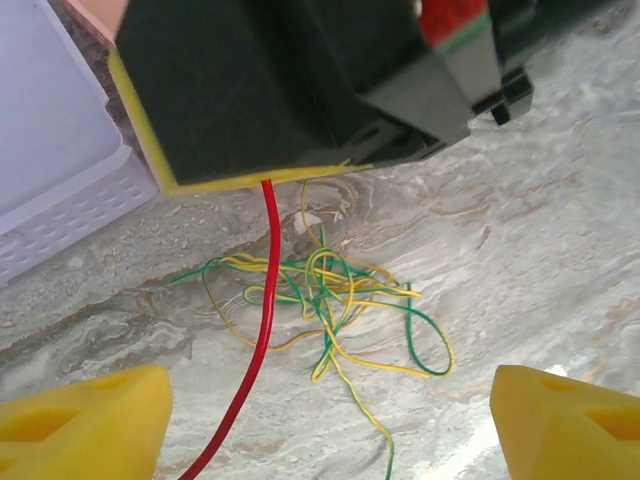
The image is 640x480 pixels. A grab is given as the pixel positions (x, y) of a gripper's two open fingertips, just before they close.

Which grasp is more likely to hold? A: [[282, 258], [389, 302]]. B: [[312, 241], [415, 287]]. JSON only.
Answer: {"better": "A", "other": "slips"}

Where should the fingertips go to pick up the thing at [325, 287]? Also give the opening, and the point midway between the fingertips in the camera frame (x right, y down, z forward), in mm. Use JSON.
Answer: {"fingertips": [[326, 316], [339, 242]], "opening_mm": 58, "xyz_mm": [6, 29, 299]}

